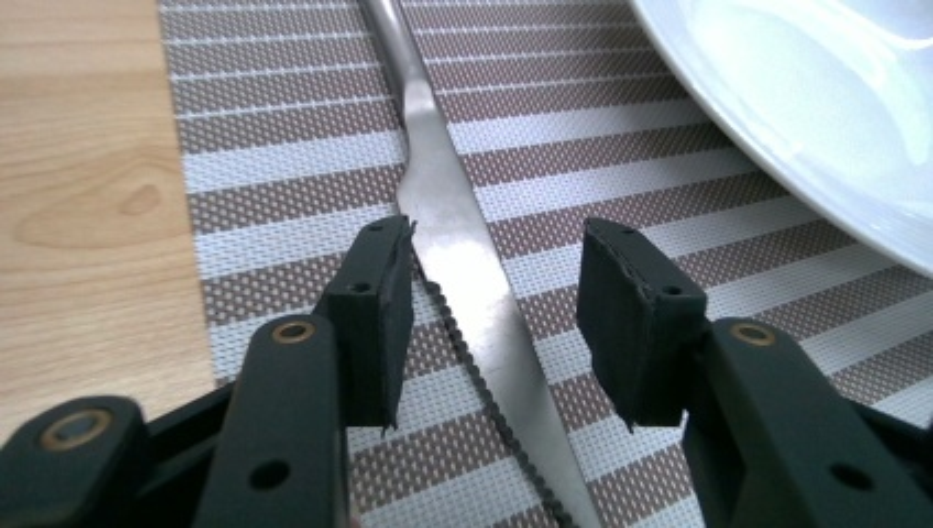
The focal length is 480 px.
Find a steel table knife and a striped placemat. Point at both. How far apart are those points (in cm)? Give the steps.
Steel table knife: at (441, 207), depth ≈ 12.5 cm
Striped placemat: at (276, 166), depth ≈ 12.2 cm
Gap in the image plane ≈ 4.3 cm
Depth gap = 12.5 - 12.2 = 0.3 cm
Distance = sqrt(gap in the image plane^2 + depth gap^2) = sqrt(4.3^2 + 0.3^2) = 4.3 cm
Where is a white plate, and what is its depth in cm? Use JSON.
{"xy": [826, 100], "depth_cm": 18.5}
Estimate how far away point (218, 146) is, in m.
0.120
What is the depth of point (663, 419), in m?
0.078
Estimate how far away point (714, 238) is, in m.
0.147
